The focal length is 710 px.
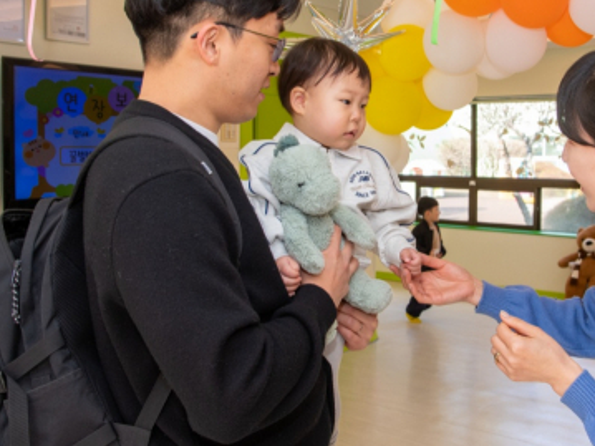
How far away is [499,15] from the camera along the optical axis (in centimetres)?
319

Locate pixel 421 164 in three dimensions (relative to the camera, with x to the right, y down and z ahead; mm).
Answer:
(1516, -706, 8566)

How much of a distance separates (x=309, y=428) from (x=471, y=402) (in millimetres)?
3452

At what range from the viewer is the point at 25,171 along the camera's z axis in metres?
4.00

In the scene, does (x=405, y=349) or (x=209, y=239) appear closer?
(x=209, y=239)

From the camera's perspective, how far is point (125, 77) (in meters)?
4.42

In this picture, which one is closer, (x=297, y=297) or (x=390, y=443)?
(x=297, y=297)

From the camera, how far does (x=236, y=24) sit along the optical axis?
1101mm

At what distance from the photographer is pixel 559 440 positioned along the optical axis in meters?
3.71

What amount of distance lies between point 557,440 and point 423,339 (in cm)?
221

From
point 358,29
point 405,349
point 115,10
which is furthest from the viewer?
point 405,349

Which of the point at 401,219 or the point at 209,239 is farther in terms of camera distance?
the point at 401,219

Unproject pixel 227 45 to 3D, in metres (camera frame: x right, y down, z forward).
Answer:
(-0.11, -0.27, 1.11)

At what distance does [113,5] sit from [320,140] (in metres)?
3.35

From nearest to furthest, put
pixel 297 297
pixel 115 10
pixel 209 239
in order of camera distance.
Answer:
pixel 209 239
pixel 297 297
pixel 115 10

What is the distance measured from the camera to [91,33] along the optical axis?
176 inches

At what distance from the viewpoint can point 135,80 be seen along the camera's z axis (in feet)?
14.7

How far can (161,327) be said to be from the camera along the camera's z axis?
0.90m

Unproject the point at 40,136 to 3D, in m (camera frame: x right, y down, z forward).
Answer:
(-1.38, -0.47, 4.04)

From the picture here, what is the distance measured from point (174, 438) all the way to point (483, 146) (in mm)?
7412

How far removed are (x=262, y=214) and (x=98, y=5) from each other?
3.54 meters

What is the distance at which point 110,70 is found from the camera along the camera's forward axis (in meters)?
4.35

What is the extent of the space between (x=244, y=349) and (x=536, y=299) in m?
0.93
